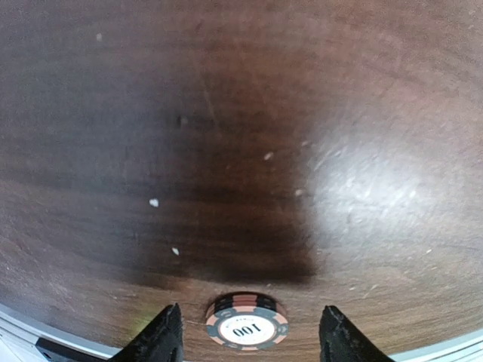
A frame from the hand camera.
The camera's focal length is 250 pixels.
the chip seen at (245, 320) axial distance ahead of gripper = 0.9 centimeters
